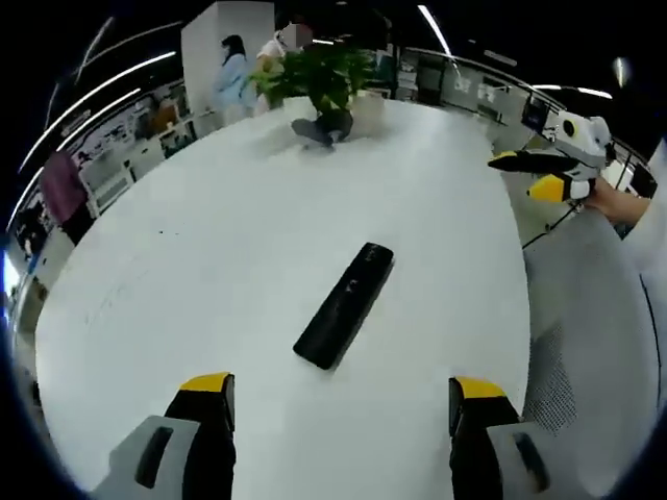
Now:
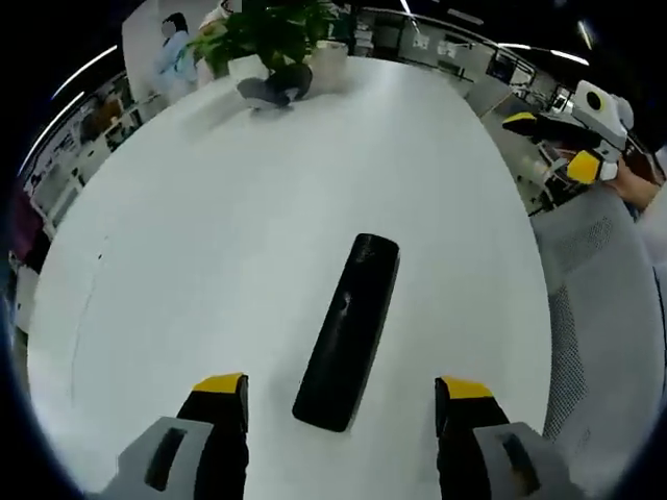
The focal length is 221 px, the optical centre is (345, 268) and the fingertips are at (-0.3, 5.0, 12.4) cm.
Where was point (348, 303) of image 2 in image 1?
[354, 284]
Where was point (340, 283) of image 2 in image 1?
[345, 274]
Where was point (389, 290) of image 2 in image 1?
[382, 281]
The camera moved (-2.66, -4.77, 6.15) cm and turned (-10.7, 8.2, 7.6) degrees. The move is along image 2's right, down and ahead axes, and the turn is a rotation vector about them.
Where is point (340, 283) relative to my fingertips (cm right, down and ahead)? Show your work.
Match in image 1: (345, 274)
Lens distortion: small
With the camera's turn undone = (345, 274) rotated by (10.7, -8.2, -7.6) degrees = (311, 234)
Parallax in y = 234 - 283 = -49 px
Pixels from centre = 234 - 268 = -34 px
Depth = (focal length * move down - pixels from centre * move ahead) / parallax = (221 * (-4.77) - (-34) * 6.15) / (-49) = (-1054.17 - (-209.1)) / (-49) = -845.07 / (-49) = 17.2 cm
Right of the camera = (x - centre x) * depth / focal length = (340 - 345) * 17.2 / 221 = -0.4 cm
Down from the camera = (y - centre y) * depth / focal length = (283 - 268) * 17.2 / 221 = 1.2 cm
Offset = (right, down, depth) - fingertips = (-0.4, 1.2, 17.2) - (-0.3, 5.0, 12.4) = (-0.1, -3.8, 4.8) cm
Is that point where the fingertips would close? no
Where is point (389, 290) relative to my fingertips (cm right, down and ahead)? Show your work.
Match in image 1: (382, 281)
Lens distortion: small
With the camera's turn undone = (382, 281) rotated by (10.7, -8.2, -7.6) degrees = (349, 237)
Parallax in y = 237 - 290 = -53 px
Pixels from centre = 237 - 268 = -31 px
Depth = (focal length * move down - pixels from centre * move ahead) / parallax = (221 * (-4.77) - (-31) * 6.15) / (-53) = (-1054.17 - (-190.65)) / (-53) = -863.52 / (-53) = 16.3 cm
Right of the camera = (x - centre x) * depth / focal length = (389 - 345) * 16.3 / 221 = 3.2 cm
Down from the camera = (y - centre y) * depth / focal length = (290 - 268) * 16.3 / 221 = 1.6 cm
Offset = (right, down, depth) - fingertips = (3.2, 1.6, 16.3) - (-0.3, 5.0, 12.4) = (3.5, -3.4, 3.9) cm
Is that point where the fingertips would close? no
